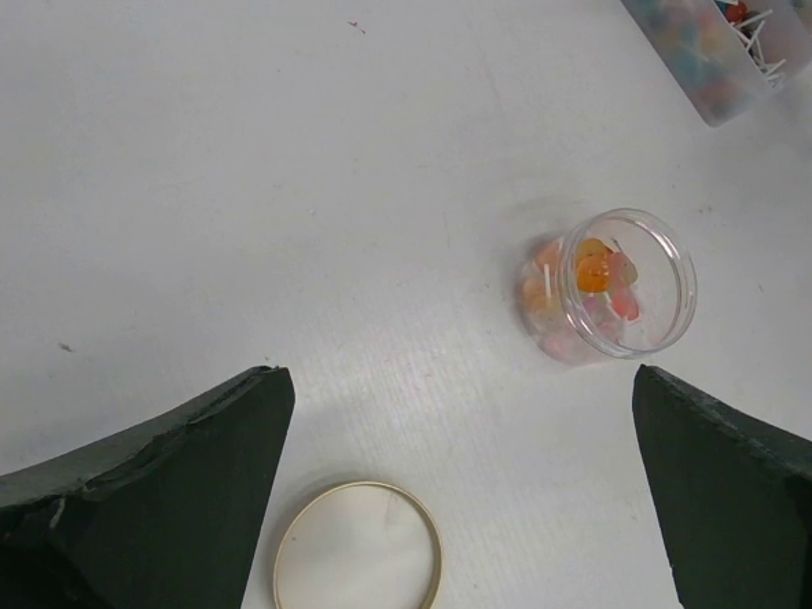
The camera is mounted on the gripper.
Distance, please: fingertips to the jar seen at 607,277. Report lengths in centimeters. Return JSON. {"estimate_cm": 22.9}
